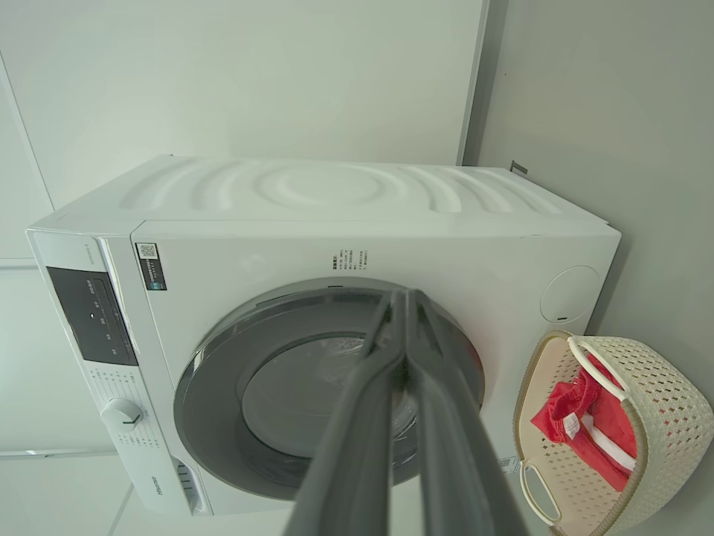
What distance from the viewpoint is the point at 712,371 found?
0.39 meters

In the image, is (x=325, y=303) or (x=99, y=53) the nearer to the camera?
(x=325, y=303)

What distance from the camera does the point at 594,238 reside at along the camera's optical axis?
19.09 inches

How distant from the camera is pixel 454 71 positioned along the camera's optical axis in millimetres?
926

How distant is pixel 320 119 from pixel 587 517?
3.294 ft

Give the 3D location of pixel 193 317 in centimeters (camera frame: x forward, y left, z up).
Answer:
(50.0, 21.6, -6.5)

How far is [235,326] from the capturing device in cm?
47.7

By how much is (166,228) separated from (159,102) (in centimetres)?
64.8

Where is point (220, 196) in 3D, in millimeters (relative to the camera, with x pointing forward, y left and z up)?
(562, 198, 104)

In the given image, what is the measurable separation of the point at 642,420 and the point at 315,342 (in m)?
0.41

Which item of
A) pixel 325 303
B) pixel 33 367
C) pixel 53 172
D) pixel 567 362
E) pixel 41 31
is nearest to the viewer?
pixel 325 303

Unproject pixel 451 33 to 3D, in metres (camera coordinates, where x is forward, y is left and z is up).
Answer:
(0.889, -0.227, 0.563)

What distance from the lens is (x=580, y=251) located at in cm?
49.0

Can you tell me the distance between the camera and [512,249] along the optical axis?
1.601ft

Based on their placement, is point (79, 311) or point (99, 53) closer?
point (79, 311)

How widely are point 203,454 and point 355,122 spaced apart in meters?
0.82

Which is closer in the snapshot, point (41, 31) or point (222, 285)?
point (222, 285)

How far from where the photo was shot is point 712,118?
370mm

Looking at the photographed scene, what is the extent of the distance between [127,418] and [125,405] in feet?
0.07

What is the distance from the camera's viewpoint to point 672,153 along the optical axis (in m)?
0.42

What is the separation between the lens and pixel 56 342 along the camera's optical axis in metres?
1.17

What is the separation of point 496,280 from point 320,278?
0.25 m

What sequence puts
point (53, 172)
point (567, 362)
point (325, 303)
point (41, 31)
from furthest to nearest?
point (53, 172)
point (41, 31)
point (567, 362)
point (325, 303)
